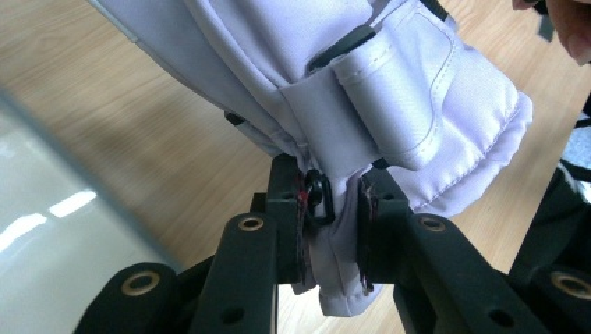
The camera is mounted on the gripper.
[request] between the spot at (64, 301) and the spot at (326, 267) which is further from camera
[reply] the spot at (64, 301)
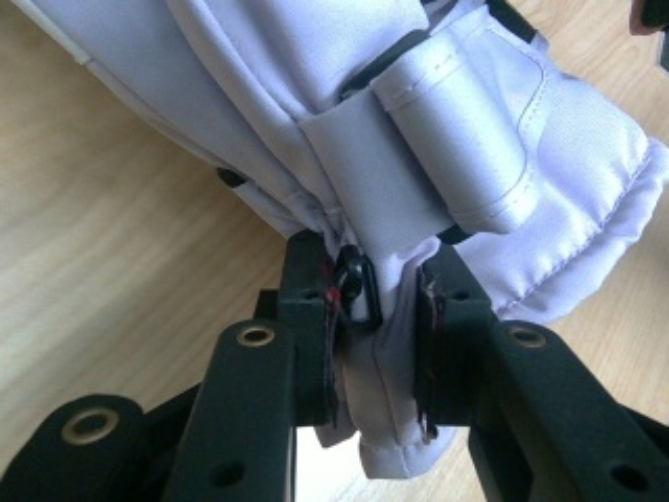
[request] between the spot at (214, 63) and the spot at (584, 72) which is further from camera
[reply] the spot at (584, 72)
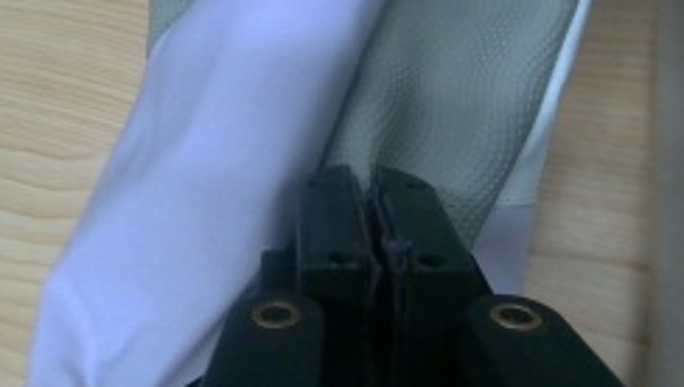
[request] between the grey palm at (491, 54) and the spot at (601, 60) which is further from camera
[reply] the spot at (601, 60)
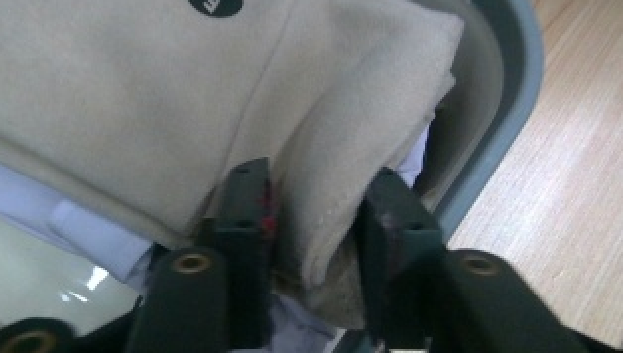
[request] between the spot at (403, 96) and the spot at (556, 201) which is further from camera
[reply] the spot at (556, 201)
